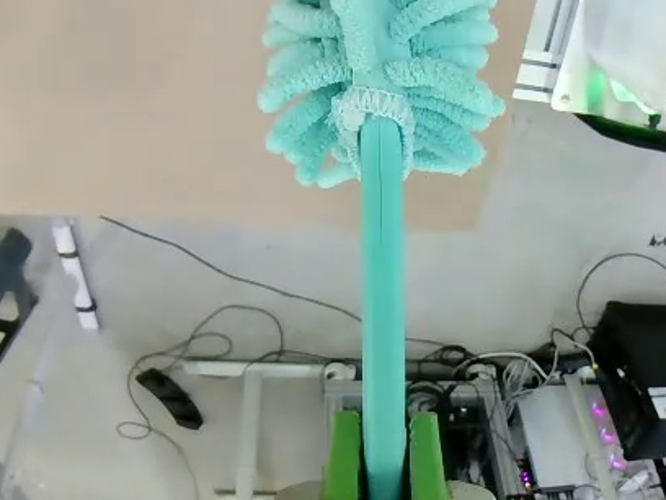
The spot at pixel 410,187 lies at roughly 0.53m from the camera.
How much farther the spot at pixel 581,247 is than the spot at pixel 154,200 from the camera: 1.12m.
Judging by eye, the spot at pixel 146,451 is 2.40m from the camera.
